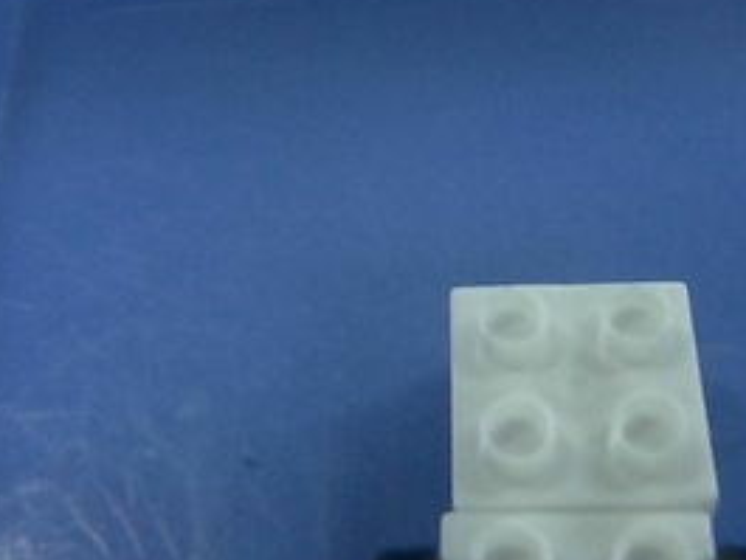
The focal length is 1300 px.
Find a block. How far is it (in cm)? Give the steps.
Pixel: (578, 415)
Endpoints: (454, 398), (702, 398)
Span in pixels = 702 − 454 = 248 px
True span ≈ 3.1 cm
Distance from the camera = focal length × true span ÷ span in pixels = 1300 × 3.1 ÷ 248 = 16.2 cm
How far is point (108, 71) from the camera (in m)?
0.231
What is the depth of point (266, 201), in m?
0.211
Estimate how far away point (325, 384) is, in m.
0.189
